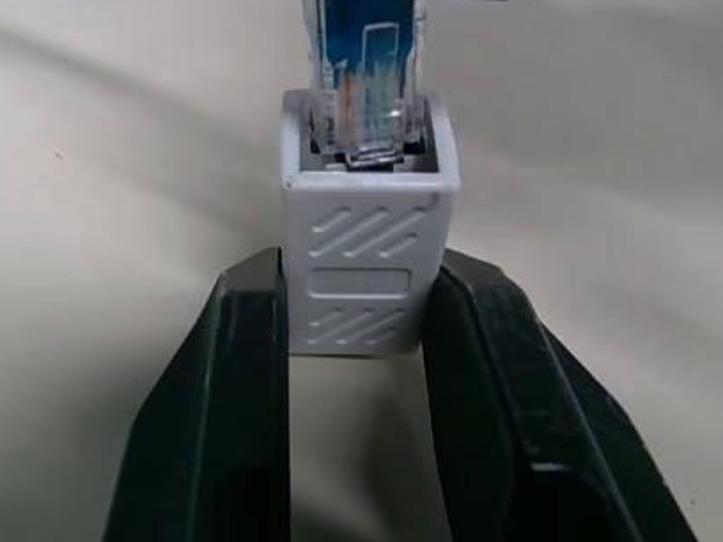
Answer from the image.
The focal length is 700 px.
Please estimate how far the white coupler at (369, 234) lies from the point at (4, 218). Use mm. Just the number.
67
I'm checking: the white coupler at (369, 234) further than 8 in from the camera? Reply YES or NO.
NO
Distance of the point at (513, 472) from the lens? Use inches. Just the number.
2.5
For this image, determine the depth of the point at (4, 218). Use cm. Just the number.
11.2
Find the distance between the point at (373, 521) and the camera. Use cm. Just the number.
8.9
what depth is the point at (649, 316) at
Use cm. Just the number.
11.2
